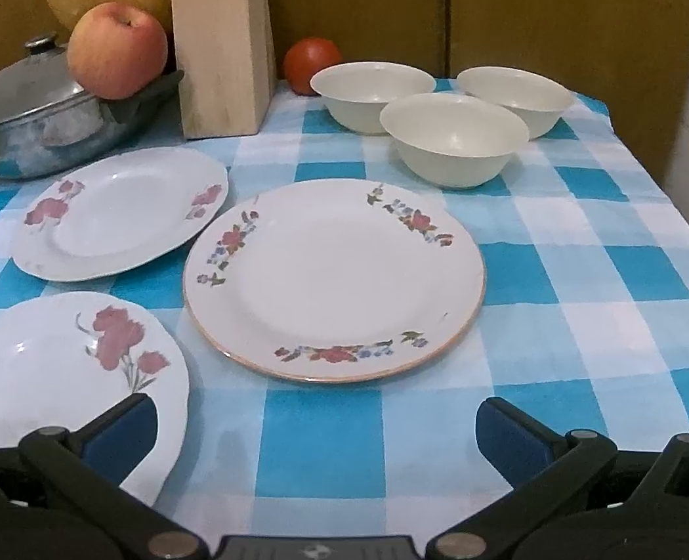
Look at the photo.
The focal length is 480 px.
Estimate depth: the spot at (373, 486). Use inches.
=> 7.9 in
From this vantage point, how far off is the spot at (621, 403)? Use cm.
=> 22.5 cm
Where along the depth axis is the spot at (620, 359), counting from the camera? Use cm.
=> 24.6 cm
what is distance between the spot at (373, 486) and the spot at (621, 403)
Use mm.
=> 138 mm
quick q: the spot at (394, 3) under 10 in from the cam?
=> No
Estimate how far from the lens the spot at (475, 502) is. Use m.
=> 0.194 m
